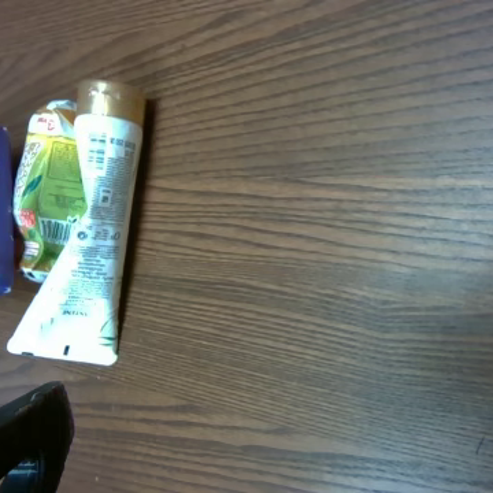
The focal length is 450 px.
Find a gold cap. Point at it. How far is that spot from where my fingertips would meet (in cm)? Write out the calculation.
Where the fingertips would meet: at (282, 407), depth ≈ 9.5 cm
Gold cap: at (106, 97), depth ≈ 30.9 cm
Ahead = object depth − fingertip depth = 30.9 − 9.5 = 21.4 cm
Right of the fingertips ≈ -12.4 cm
Down from the fingertips ≈ -13.7 cm
Total distance = √(ahead² + right² + down²) = √(21.4² + (-12.4)² + (-13.7)²) = 28.3 cm
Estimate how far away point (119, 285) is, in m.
0.34
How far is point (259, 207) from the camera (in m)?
0.30
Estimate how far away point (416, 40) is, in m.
0.26
